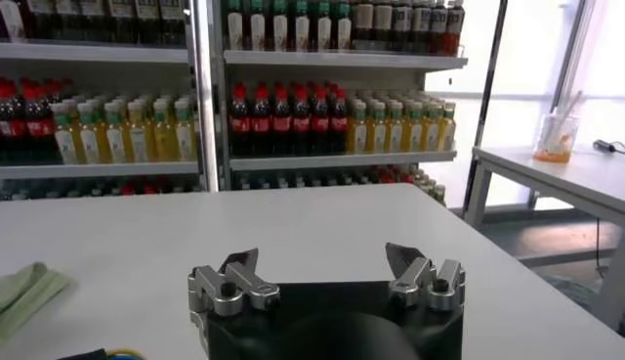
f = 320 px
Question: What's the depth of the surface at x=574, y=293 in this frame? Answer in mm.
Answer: The surface at x=574, y=293 sits about 1097 mm away.

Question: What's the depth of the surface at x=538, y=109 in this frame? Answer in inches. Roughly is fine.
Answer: That's 80 in.

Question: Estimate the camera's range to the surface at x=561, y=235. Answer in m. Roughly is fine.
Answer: I'd say 2.09 m.

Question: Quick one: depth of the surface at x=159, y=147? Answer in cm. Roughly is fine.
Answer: It's about 110 cm away.

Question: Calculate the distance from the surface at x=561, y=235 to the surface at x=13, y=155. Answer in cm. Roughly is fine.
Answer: 283 cm

